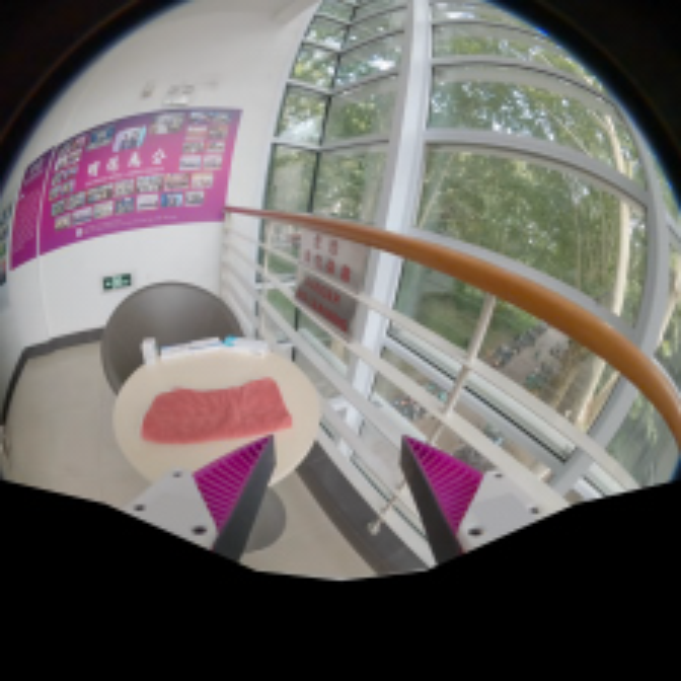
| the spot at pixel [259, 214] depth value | 131 cm. |
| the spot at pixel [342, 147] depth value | 213 cm. |
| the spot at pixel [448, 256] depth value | 47 cm. |
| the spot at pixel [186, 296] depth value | 130 cm. |
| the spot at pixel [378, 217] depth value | 165 cm. |
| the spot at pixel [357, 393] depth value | 90 cm. |
